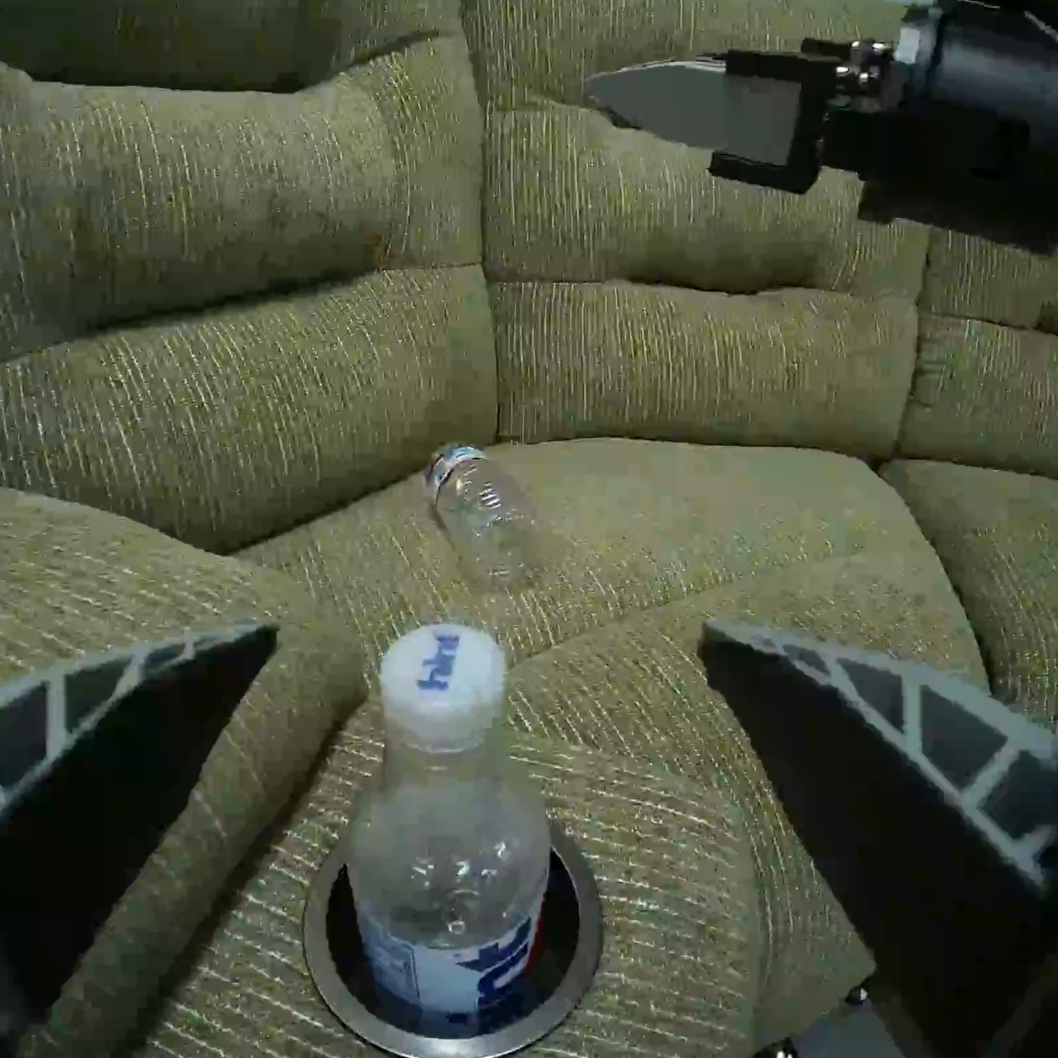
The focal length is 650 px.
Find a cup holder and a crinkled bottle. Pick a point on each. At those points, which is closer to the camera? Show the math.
Cup holder: pixel (577, 993), depth ≈ 19.8 cm
Crinkled bottle: pixel (485, 513), depth ≈ 55.7 cm
Compare the depths: 19.8 < 55.7
Closer to the camera: cup holder
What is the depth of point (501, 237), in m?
0.78
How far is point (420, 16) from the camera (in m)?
0.67
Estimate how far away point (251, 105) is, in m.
0.56
